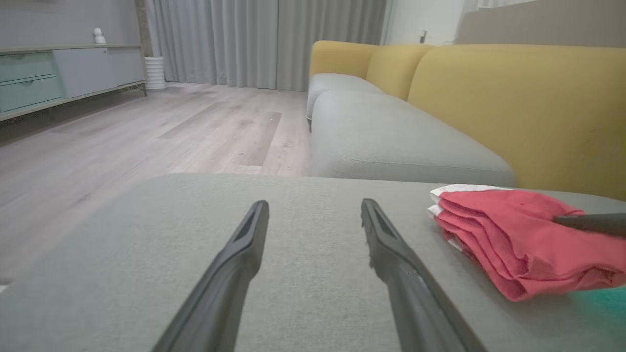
Tell me how far it is between the low cabinet at [58, 73] and the yellow-backed sofa at [489, 93].
98.6 inches.
Which sits in front relative to the camera, the garment at [518, 240] or the low cabinet at [58, 73]?
The garment.
Identify whichever of the yellow-backed sofa at [489, 93] and the spot at pixel [194, 252] lies farther from the camera.
The yellow-backed sofa at [489, 93].
